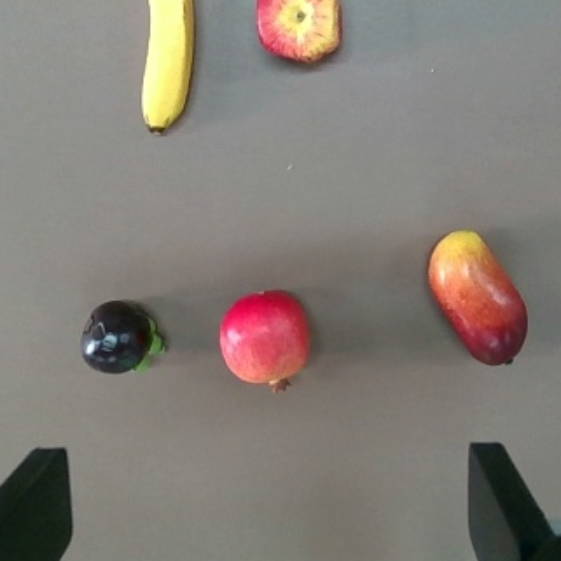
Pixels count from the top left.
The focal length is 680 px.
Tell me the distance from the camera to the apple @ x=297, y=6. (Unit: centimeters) 50.9 cm
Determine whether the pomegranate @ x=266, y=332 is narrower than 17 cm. yes
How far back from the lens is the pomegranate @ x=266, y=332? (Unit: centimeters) 55.7 cm
